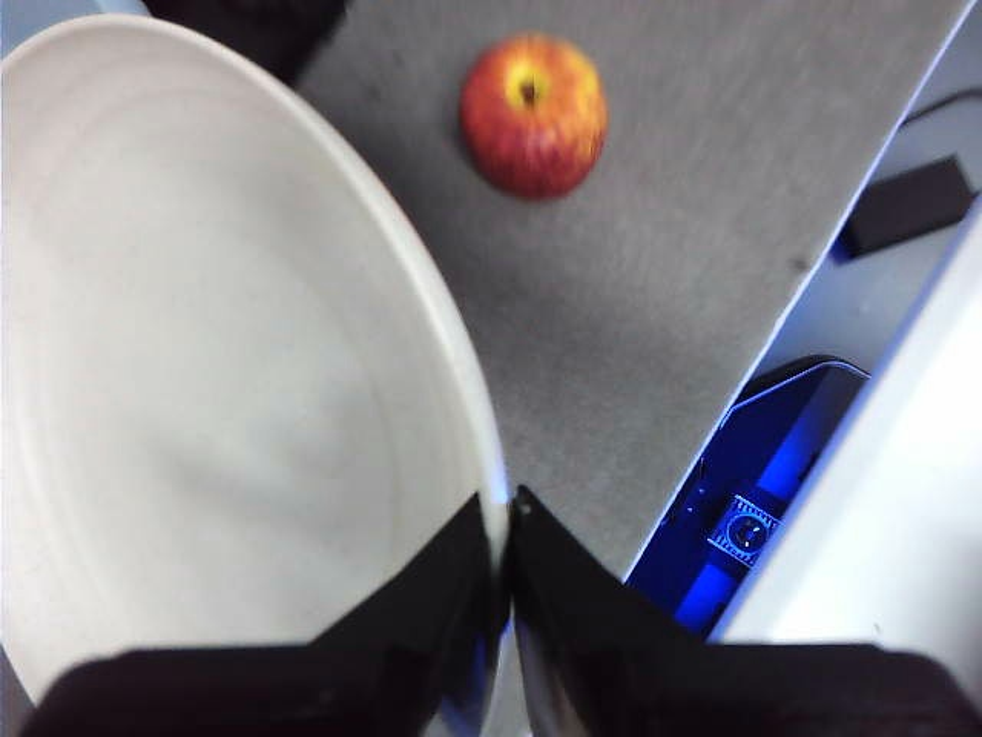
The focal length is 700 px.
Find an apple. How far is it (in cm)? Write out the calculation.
Pixel: (533, 106)
Edges: (459, 115), (606, 115)
Apparent span = 606 − 459 = 147 px
Real span ≈ 7.4 cm
Depth = focal length × real span / apparent span = 700 × 7.4 / 147 = 35.2 cm
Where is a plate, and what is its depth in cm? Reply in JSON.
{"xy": [250, 418], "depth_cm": 18.1}
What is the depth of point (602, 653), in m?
0.063
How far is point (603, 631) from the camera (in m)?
0.081
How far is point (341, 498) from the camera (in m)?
0.172
